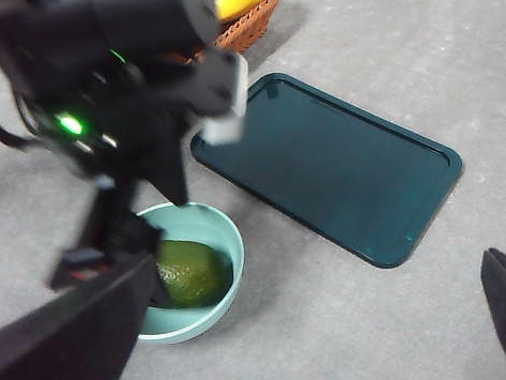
Is the fingertip distance to the dark flat tray @ (330, 164) shorter than 24 centimeters?
(a) Yes
(b) No
Answer: b
